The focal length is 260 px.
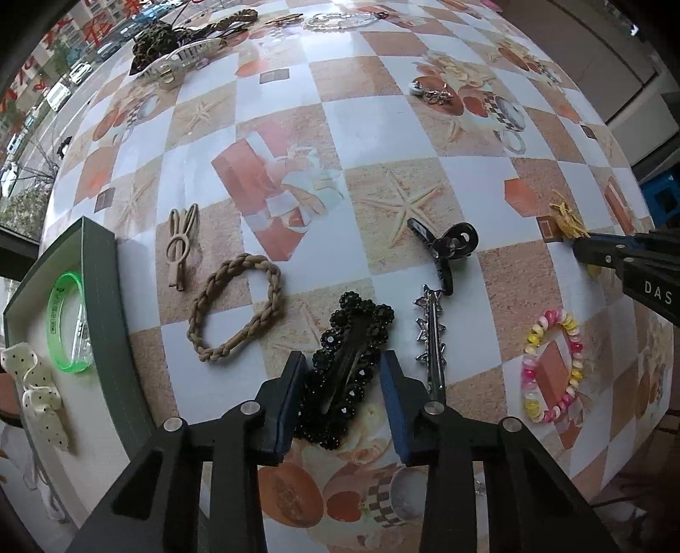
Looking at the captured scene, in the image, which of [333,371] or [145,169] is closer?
[333,371]

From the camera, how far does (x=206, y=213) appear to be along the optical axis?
14.0 cm

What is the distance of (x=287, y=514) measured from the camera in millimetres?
113

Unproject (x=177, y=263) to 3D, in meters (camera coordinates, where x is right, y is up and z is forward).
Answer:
(-0.095, 0.016, 0.129)

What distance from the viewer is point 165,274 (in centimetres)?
13.4

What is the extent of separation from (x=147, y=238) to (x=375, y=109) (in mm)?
182

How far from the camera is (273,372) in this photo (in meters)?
0.127

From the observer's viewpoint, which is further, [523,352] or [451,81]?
[451,81]

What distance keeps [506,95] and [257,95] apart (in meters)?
0.228

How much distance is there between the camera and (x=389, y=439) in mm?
122

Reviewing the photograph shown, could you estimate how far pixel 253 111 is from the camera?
153 mm

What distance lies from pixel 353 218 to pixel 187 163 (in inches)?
4.99

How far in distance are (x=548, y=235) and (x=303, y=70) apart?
0.231 metres

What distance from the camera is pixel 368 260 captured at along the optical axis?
0.448ft

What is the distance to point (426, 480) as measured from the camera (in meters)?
0.118

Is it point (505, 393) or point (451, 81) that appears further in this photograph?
point (451, 81)

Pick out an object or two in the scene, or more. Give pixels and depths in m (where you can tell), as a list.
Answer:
- pink-and-yellow bead bracelet [552,366]
- dark green box [102,298]
- dotted white bow [38,383]
- silver spiked clip [432,336]: 0.126 m
- beige clip [181,247]: 0.135 m
- yellow tie [567,219]

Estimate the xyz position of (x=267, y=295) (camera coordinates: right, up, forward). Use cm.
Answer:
(-3.9, -0.2, 13.3)
